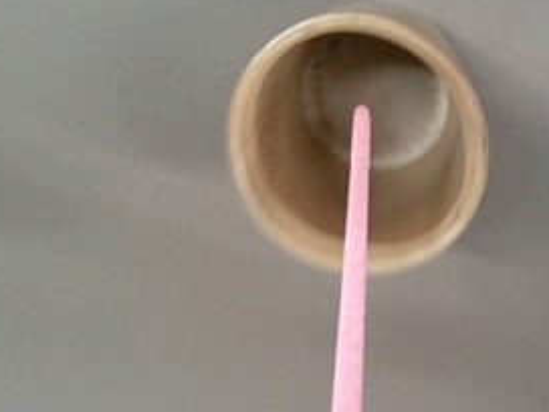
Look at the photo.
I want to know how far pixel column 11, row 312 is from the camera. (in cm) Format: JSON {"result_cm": 42.2}
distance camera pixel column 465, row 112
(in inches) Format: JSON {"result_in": 9.3}
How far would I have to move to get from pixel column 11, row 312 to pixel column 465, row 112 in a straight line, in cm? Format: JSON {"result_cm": 28.0}
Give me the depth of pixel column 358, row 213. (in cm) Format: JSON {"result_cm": 23.1}
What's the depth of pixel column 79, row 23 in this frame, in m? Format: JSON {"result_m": 0.371}
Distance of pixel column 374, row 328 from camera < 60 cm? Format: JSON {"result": true}
